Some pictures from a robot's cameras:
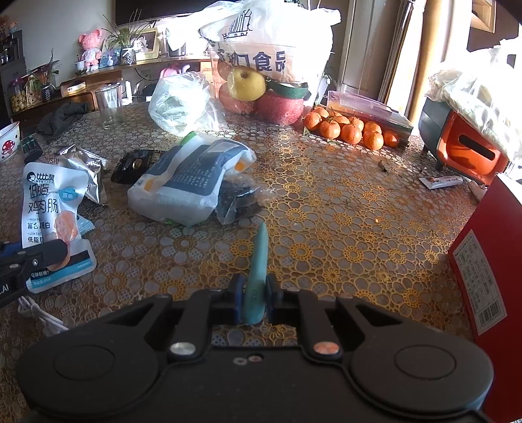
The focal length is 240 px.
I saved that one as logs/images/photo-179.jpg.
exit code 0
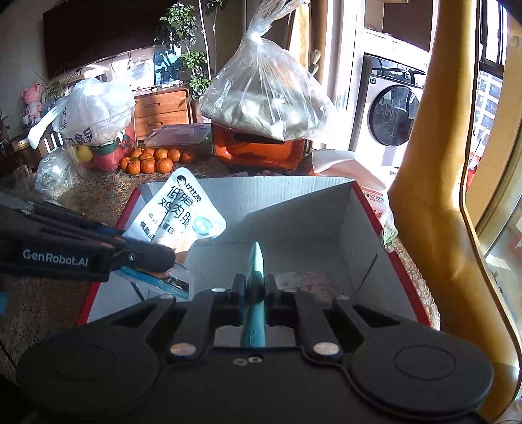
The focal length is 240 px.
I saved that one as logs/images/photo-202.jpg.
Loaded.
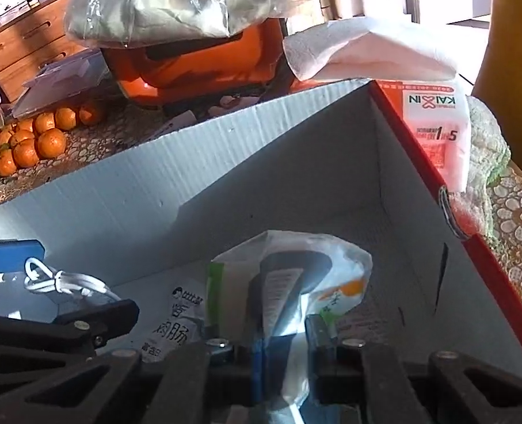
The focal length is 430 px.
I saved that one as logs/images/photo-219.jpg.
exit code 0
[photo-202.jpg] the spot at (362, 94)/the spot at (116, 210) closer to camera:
the spot at (116, 210)
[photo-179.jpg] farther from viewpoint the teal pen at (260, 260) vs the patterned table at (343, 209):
the patterned table
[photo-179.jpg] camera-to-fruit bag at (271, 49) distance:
281 millimetres
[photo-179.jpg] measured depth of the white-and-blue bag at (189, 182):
182 millimetres
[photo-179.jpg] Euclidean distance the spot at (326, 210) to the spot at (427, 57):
1434 millimetres
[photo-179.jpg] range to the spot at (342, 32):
1140 millimetres
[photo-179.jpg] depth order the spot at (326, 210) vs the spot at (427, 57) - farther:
the spot at (427, 57)
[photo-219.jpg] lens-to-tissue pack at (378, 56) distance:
267 millimetres
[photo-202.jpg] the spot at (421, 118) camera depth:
388 millimetres
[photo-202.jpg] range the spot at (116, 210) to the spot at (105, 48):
1753 millimetres
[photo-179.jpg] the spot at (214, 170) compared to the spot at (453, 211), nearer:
the spot at (214, 170)
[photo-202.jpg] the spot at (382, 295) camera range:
213 millimetres
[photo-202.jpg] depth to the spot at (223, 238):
336 millimetres
